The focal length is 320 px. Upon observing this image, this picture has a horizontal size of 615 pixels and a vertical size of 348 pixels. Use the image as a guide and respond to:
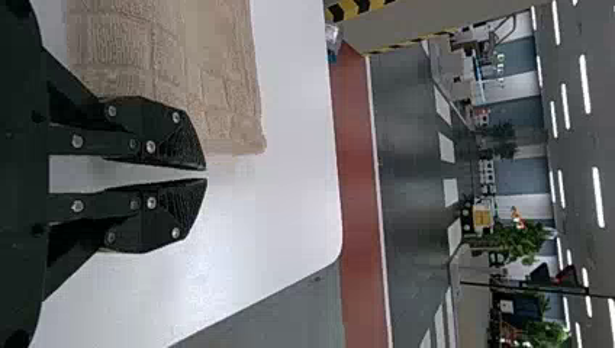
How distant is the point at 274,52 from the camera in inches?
14.26

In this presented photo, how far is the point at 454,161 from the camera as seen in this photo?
7.549m

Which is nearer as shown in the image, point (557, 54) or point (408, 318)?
point (408, 318)

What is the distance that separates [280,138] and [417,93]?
484.3 centimetres

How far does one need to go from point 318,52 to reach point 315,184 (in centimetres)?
19.0

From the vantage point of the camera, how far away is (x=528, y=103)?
38.870 feet

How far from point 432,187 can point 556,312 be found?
9418 millimetres

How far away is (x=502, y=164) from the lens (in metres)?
12.563

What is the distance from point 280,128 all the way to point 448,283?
6025 millimetres

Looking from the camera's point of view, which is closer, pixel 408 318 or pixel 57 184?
pixel 57 184

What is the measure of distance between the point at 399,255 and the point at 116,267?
340.4 cm

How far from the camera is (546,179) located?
11789 mm

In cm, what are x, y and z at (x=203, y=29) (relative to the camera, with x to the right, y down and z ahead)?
(-8.6, -11.3, 24.7)

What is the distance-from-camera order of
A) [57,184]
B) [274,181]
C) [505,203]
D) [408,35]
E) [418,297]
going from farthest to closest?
[505,203]
[418,297]
[408,35]
[274,181]
[57,184]

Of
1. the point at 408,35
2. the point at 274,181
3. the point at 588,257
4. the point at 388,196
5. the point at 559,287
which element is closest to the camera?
the point at 274,181

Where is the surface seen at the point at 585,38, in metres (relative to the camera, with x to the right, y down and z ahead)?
(5.490, -2.703, 6.291)

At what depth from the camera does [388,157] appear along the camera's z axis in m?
3.297

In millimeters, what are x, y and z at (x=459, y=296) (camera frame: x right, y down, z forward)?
(2704, 2284, 5763)

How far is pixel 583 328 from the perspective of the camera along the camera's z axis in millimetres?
8533

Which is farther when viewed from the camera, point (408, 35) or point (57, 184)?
point (408, 35)

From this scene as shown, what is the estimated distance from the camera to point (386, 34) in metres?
2.449

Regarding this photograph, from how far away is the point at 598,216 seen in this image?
21.486 ft

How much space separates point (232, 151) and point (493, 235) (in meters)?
8.636
